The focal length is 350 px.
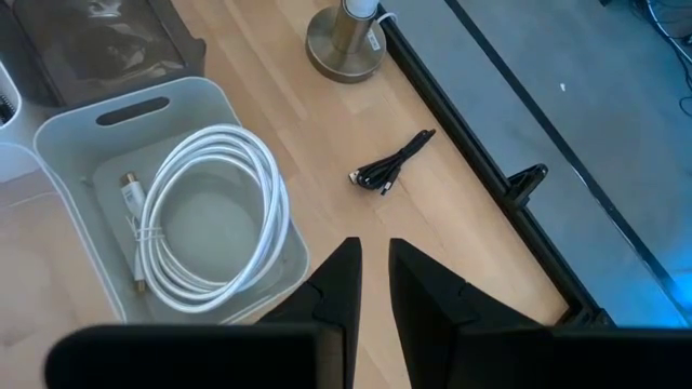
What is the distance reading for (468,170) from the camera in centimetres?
44.4

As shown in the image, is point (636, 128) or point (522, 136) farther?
point (636, 128)

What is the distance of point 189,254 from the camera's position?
324 millimetres

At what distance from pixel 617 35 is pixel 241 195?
2.685m

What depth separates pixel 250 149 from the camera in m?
0.274

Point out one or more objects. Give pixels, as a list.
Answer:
- white coiled cable (207, 217)

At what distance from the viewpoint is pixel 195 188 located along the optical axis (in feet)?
1.120

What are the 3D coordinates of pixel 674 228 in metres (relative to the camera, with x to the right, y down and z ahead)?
(1.692, 0.180, 1.790)

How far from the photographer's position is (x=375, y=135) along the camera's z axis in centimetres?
42.2

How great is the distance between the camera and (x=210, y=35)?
40.0cm

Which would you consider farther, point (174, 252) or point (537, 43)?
point (537, 43)

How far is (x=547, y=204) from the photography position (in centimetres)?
159.8

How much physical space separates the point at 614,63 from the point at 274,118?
244.0 cm

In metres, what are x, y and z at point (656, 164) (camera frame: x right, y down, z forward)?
(1.696, -0.155, 1.892)

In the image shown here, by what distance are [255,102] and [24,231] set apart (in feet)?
0.783

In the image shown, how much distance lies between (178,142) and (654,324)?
209.6cm

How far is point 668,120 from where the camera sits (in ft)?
6.656

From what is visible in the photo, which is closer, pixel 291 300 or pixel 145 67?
pixel 291 300
